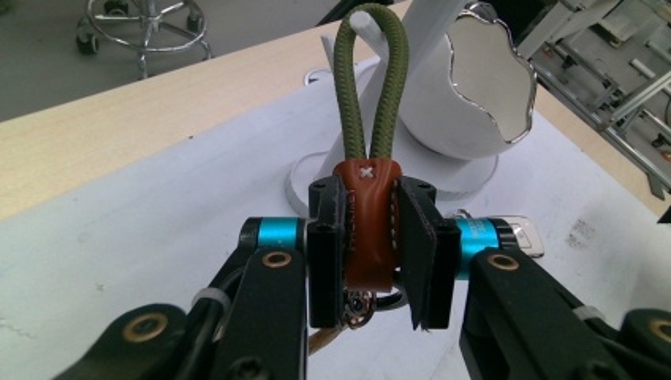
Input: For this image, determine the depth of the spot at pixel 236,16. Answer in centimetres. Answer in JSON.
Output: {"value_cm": 138.4}
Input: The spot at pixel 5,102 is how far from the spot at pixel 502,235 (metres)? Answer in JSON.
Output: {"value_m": 1.231}
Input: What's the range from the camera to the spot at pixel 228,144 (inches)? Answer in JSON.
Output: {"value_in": 10.7}
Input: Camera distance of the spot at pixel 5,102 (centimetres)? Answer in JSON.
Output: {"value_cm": 88.8}
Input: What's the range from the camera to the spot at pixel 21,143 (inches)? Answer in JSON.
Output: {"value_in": 9.4}
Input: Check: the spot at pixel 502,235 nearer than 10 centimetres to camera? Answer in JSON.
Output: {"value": true}
